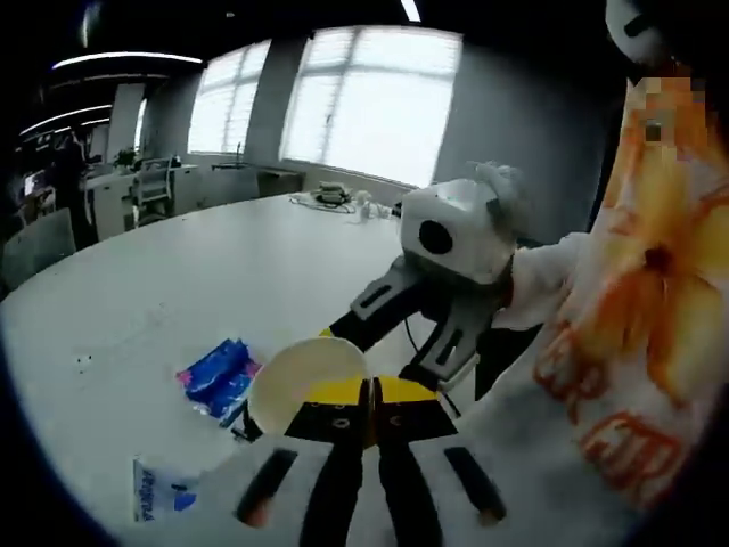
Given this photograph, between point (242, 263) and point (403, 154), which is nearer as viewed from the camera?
point (242, 263)

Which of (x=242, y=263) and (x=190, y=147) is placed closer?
(x=242, y=263)

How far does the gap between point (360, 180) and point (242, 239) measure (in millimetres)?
1803

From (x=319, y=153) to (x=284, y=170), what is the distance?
1.405ft

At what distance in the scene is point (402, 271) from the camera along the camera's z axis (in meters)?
0.193

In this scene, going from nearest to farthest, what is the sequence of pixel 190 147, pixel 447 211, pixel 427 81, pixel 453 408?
pixel 447 211
pixel 453 408
pixel 427 81
pixel 190 147

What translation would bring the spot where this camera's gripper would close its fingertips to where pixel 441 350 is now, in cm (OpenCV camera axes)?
(4.4, -0.3, 1.0)

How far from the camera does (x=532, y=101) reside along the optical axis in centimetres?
140.8

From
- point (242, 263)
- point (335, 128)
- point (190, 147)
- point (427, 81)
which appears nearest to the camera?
point (242, 263)

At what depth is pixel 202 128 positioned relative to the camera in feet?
8.687

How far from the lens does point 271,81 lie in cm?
207.7

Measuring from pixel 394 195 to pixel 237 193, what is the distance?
4.741ft

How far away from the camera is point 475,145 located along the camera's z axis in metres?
1.781

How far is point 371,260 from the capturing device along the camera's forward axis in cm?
80.5

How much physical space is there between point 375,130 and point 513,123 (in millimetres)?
1327

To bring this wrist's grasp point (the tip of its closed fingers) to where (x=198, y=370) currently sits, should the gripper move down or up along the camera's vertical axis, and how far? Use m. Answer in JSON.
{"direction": "down", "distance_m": 0.096}

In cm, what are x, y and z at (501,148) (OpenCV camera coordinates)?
(115.2, -108.8, 170.4)

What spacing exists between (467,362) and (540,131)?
2.402 metres

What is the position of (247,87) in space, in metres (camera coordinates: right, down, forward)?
(-1.683, -2.508, 2.224)

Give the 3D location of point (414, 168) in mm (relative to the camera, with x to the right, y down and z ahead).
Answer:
(402, -980, 2111)

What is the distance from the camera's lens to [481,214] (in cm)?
12.2

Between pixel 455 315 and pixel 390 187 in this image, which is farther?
pixel 390 187

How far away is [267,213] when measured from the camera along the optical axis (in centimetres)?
100.6

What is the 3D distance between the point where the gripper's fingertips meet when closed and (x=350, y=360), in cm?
1.4

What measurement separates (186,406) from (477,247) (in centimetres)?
37.7

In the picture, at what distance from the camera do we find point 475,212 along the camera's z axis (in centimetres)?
12.2

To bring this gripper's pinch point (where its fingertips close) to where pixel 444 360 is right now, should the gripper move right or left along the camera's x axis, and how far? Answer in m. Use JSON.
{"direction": "right", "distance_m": 0.045}
